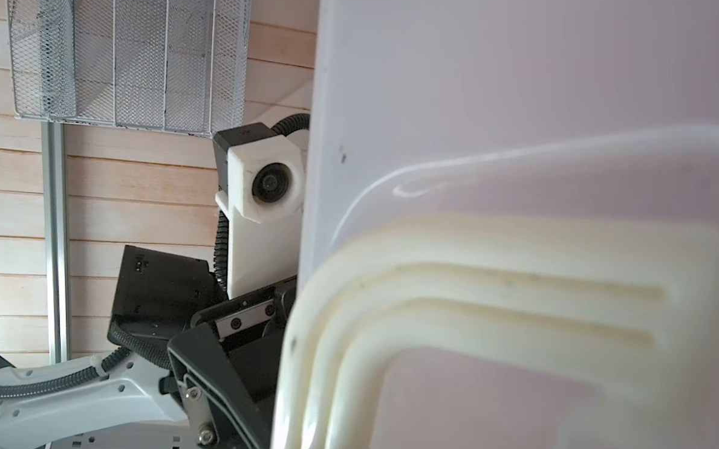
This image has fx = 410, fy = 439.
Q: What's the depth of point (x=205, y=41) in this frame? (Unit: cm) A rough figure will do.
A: 62 cm
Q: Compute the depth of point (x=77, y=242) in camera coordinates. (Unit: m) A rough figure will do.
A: 0.65 m
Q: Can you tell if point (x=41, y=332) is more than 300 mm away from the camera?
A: yes
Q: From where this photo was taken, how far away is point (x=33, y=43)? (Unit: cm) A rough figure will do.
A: 50 cm
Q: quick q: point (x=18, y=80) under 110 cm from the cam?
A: yes
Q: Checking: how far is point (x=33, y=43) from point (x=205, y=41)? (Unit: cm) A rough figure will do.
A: 24 cm
